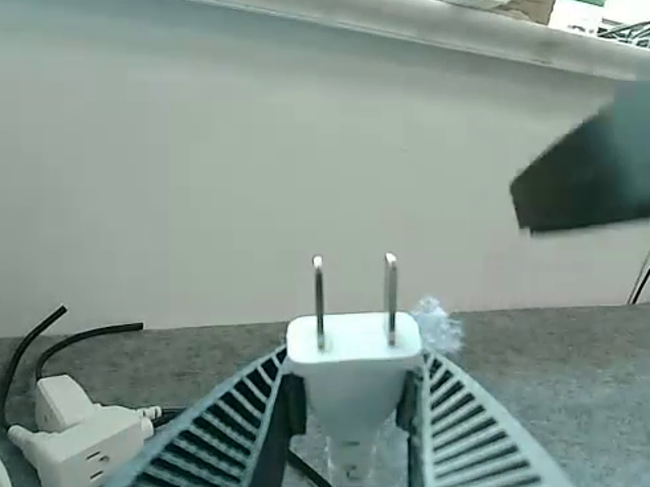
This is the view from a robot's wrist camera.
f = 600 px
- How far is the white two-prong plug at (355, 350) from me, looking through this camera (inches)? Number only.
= 4.5
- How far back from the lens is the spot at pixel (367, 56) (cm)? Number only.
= 45.2
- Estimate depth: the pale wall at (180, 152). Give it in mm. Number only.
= 433
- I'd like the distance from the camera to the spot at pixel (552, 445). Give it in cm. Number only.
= 39.7
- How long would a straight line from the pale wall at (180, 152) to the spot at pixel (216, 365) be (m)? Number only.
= 0.156
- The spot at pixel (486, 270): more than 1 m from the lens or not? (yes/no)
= No.
